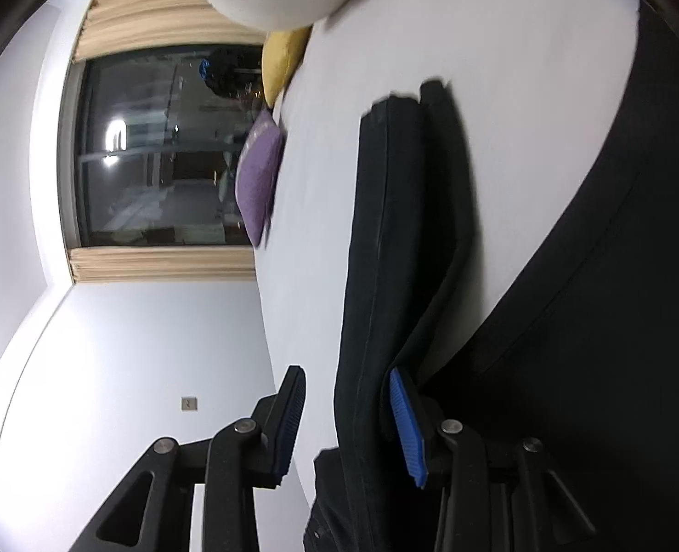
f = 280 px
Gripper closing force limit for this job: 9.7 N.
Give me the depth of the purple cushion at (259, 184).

roughly 0.84 metres

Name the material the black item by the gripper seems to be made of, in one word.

Fabric

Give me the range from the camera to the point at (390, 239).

roughly 0.13 metres

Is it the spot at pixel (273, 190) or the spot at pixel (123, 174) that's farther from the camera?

the spot at pixel (123, 174)

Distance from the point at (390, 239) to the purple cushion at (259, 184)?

roughly 0.81 metres

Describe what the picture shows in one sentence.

A gripper with blue-padded fingers is at a piece of black clothing lying on a white surface, with purple and yellow cushions and a dark window with cream curtains in the background.

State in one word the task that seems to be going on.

Folding

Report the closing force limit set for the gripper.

9.7 N

